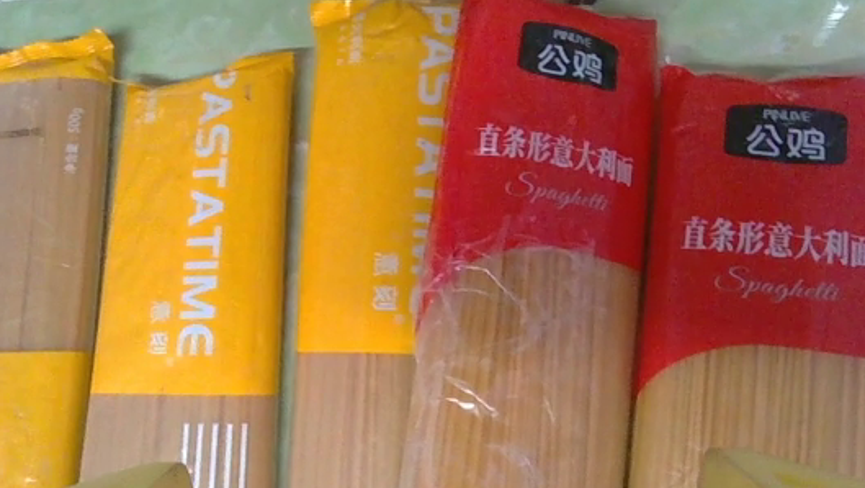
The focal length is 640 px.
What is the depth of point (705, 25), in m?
0.268
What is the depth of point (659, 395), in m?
0.219
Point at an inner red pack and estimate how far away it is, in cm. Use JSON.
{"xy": [527, 334], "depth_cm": 21.2}
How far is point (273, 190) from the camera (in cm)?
27.3
